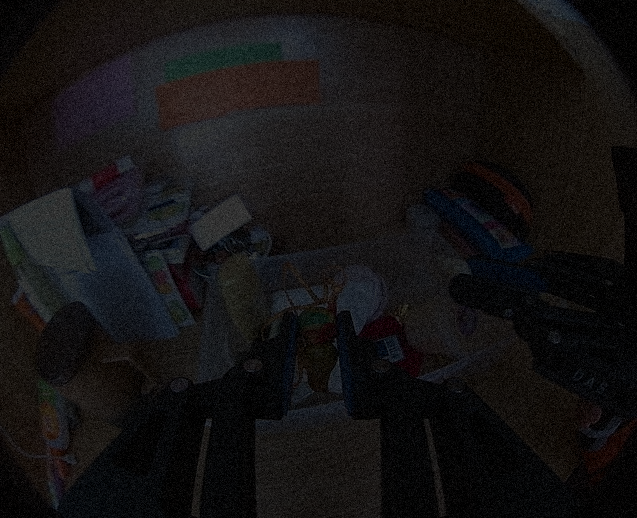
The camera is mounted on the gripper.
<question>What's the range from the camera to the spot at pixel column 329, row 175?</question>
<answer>around 34.6 centimeters</answer>
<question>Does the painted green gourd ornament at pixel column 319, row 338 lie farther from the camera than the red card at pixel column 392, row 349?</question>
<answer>no</answer>
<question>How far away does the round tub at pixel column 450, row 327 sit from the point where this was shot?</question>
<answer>around 17.0 centimeters</answer>
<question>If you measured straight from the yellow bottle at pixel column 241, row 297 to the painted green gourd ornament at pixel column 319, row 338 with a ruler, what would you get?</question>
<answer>around 10.3 centimeters</answer>
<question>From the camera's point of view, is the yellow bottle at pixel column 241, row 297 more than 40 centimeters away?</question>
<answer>no</answer>
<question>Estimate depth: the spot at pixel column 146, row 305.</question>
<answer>around 22.3 centimeters</answer>
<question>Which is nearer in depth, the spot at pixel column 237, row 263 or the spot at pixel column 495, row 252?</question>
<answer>the spot at pixel column 237, row 263</answer>
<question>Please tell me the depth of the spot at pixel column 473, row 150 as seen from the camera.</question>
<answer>around 38.4 centimeters</answer>
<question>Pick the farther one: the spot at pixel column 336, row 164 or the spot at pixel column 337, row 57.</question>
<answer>the spot at pixel column 336, row 164</answer>
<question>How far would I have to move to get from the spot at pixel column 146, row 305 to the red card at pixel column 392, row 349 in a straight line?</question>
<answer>around 26.9 centimeters</answer>
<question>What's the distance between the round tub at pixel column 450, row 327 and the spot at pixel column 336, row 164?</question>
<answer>around 26.8 centimeters</answer>
